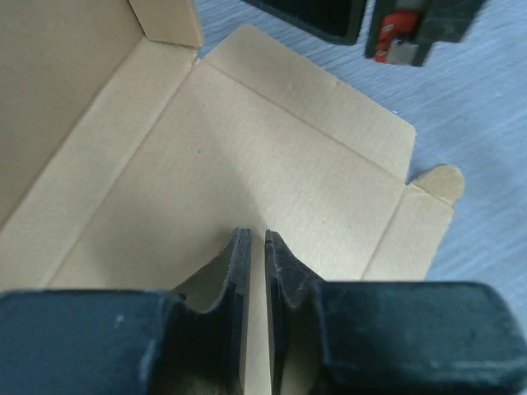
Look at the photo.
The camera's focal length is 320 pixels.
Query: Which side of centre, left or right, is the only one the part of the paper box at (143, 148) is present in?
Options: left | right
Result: left
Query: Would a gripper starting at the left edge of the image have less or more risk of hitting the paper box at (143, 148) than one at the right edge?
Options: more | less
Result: more
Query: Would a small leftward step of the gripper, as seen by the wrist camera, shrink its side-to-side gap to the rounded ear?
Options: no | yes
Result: no
